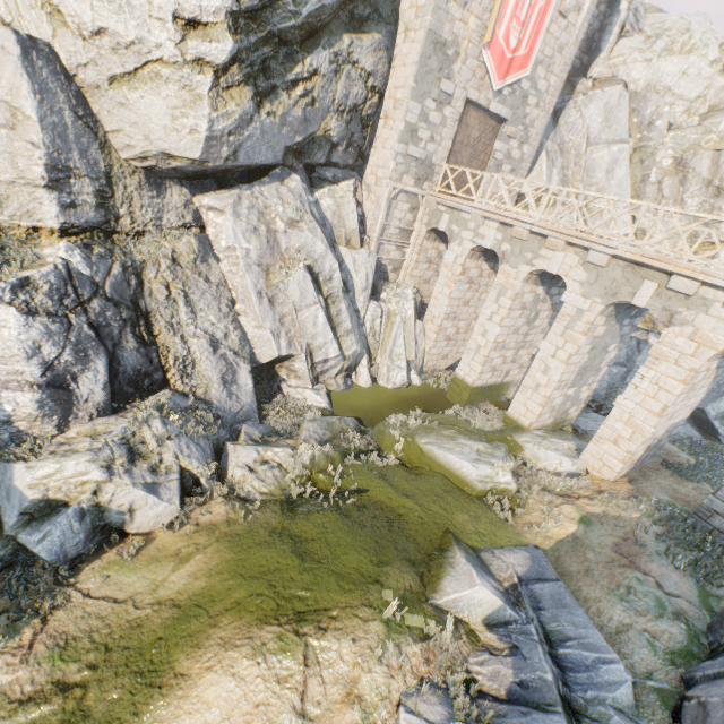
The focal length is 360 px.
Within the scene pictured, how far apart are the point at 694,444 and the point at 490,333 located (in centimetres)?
991

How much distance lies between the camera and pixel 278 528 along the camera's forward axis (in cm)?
851

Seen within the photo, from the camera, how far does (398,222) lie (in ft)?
57.3

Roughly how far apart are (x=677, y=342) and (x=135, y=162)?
16981mm

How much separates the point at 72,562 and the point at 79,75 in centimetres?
1286

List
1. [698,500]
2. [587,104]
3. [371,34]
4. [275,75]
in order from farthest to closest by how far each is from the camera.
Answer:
[587,104]
[371,34]
[275,75]
[698,500]

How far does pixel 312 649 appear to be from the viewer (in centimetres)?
629

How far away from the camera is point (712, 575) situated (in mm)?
8820

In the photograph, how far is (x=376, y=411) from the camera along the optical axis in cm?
1517

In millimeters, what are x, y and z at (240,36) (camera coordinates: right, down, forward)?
(-3575, -9560, 10641)

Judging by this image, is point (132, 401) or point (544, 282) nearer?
point (132, 401)

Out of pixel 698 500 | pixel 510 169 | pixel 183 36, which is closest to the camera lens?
pixel 183 36

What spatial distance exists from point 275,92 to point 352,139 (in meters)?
4.33

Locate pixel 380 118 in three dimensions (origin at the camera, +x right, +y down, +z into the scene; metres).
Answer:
(0.83, -10.90, 16.19)

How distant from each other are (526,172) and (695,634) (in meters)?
20.6

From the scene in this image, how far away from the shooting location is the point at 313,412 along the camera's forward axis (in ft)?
44.8

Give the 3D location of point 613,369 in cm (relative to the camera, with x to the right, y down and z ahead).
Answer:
(1458, 43, 2097)

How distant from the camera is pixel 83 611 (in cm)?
687

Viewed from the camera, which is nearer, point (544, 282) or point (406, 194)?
point (544, 282)

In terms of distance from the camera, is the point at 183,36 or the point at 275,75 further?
the point at 275,75

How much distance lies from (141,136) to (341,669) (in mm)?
14451

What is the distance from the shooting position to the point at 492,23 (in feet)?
47.7

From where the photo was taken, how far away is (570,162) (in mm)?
21734
